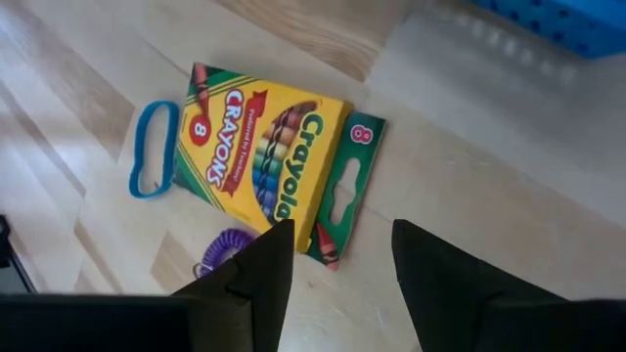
**Question:** How much higher or lower than the tool line is the blue basket seen at [581, 23], as seen by the wrist camera? Use cm. Roughly is fine. Don't use digits.
**Answer:** up six centimetres

**Question:** How far do the fingertips need to slide left or right to match up with the yellow-and-green crayon box seen at [261, 126]? Use cm. Roughly is fine. Don't use digits.
**Answer:** left four centimetres

**Question:** In the approach direction, what's the distance between the fingertips and the yellow-and-green crayon box seen at [261, 126]? Use cm. Roughly is fine. Don't use digits.
**Answer:** six centimetres

**Question:** Is the tool tip left of the blue basket seen at [581, 23]? Return a boolean.
**Answer:** true

**Question:** Which vertical way does the arm shift, in its camera's picture, to aim straight at the yellow-and-green crayon box seen at [261, 126]?
**Answer:** up

